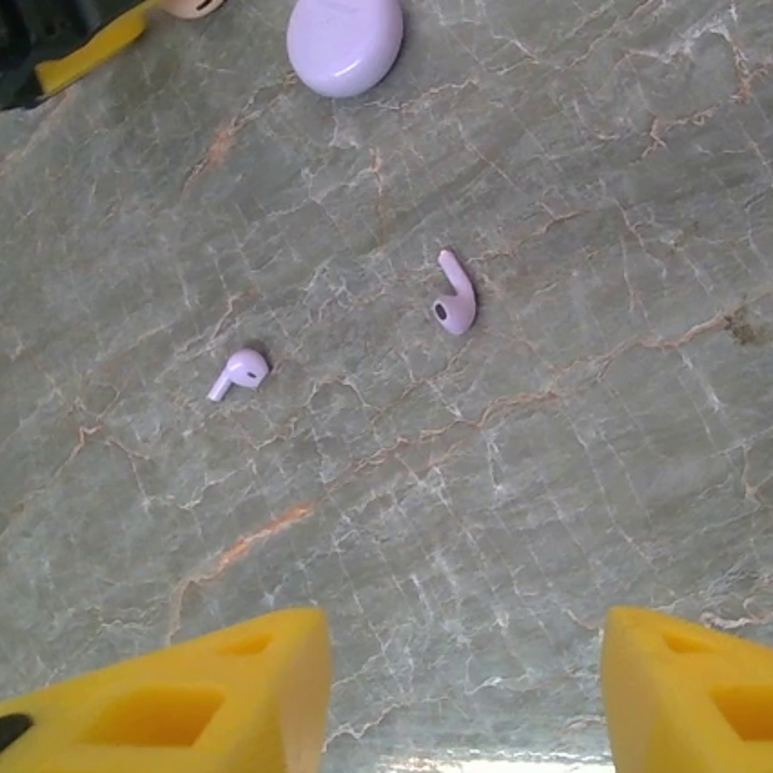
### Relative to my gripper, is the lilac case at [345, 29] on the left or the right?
Left

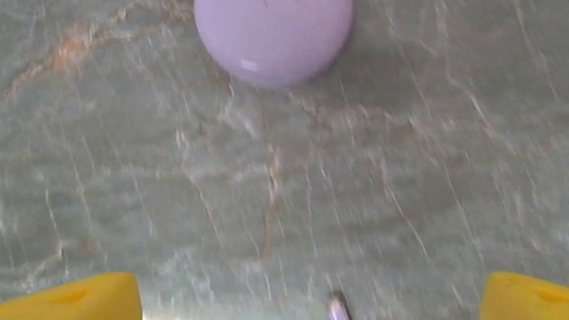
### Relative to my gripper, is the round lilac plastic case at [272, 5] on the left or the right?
Left

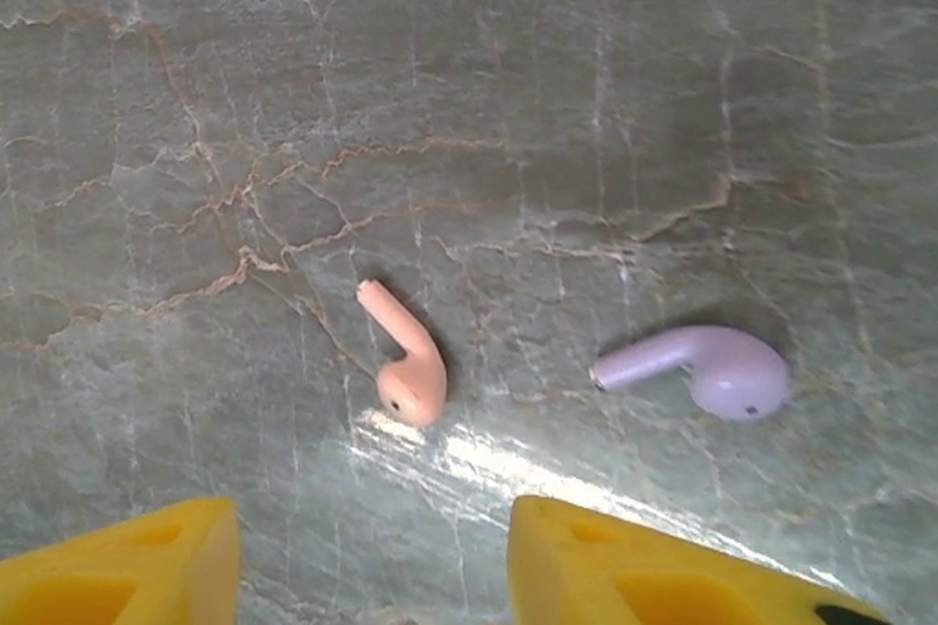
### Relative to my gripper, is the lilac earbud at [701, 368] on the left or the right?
Right

